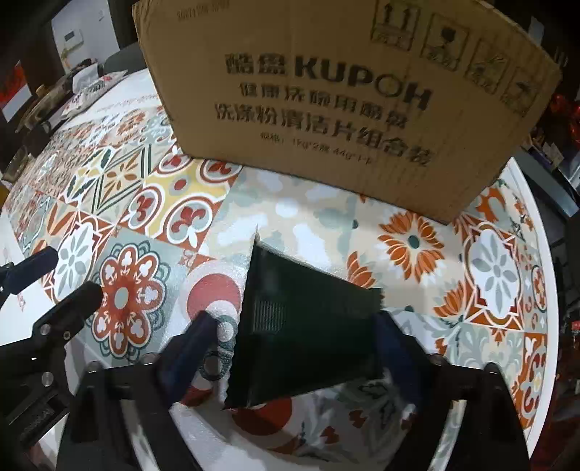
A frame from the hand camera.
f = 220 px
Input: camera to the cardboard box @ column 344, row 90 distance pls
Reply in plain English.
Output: The camera is 8.5 cm from the cardboard box @ column 344, row 90.
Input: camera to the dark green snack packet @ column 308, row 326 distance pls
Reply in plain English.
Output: The camera is 11.1 cm from the dark green snack packet @ column 308, row 326.
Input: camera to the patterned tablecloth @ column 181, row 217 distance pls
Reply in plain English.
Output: The camera is 14.6 cm from the patterned tablecloth @ column 181, row 217.
